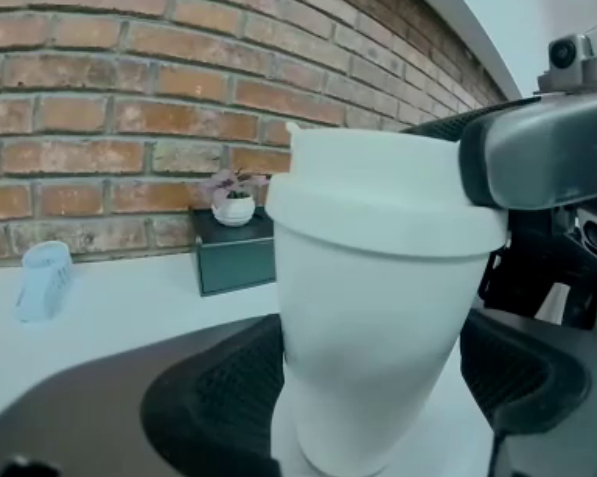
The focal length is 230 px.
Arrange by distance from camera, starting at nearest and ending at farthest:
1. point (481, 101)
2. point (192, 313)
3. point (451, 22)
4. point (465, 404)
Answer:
point (465, 404), point (192, 313), point (451, 22), point (481, 101)

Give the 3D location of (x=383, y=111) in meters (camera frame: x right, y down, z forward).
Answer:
(0.198, -0.319, 0.501)

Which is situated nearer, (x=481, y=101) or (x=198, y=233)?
(x=198, y=233)

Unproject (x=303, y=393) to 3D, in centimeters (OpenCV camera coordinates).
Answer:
(-0.1, 6.1, 8.8)

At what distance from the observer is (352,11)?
0.361 metres

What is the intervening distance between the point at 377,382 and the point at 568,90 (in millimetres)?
164

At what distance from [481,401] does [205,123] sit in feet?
1.423

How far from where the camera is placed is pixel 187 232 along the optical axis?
40.3 cm

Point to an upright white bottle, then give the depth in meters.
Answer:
[369,334], 0.059 meters

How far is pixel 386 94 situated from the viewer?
485mm

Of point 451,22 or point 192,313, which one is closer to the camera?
point 192,313

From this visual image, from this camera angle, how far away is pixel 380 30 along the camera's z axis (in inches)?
15.95

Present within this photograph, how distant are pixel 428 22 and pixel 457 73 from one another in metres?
0.252

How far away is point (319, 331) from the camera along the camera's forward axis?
67 mm

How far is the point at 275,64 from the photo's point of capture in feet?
1.176

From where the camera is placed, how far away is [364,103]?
46.8cm

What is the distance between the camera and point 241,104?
365 millimetres

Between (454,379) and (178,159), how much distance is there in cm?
45.6
